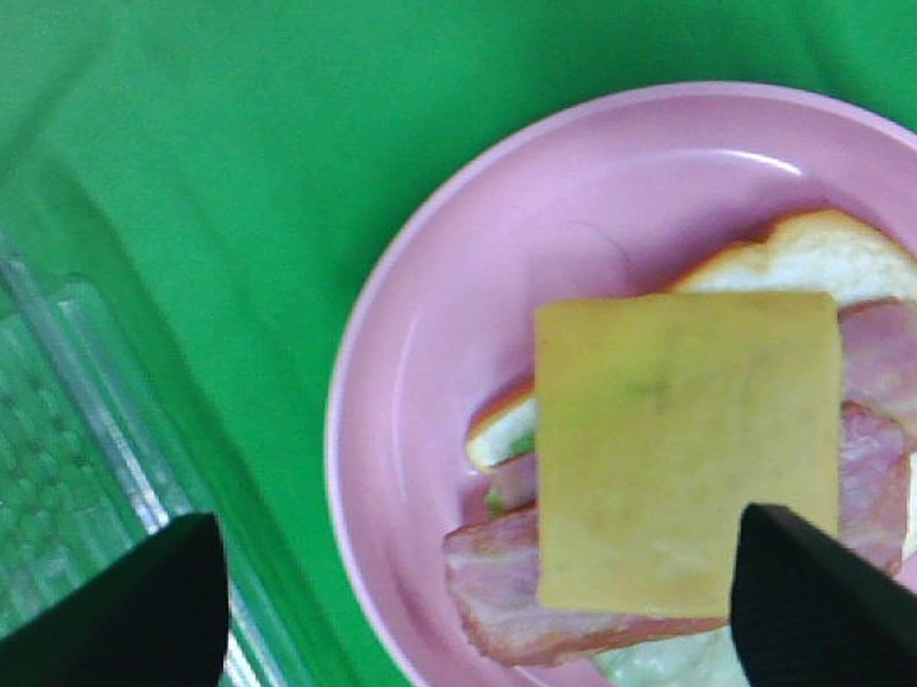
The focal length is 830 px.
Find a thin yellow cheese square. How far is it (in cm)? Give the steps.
Pixel: (689, 406)
Opposite edges: (688, 293), (688, 616)
Span in pixels = 616 − 293 = 323 px
Real span ≈ 8.6 cm
Distance = focal length × real span / span in pixels = 830 × 8.6 / 323 = 22.1 cm
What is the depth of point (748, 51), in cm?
24.9
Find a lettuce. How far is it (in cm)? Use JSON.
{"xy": [686, 682], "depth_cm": 22.7}
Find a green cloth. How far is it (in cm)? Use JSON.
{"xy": [212, 148], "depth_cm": 26.2}
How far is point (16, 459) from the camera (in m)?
0.277
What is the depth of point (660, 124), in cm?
23.0
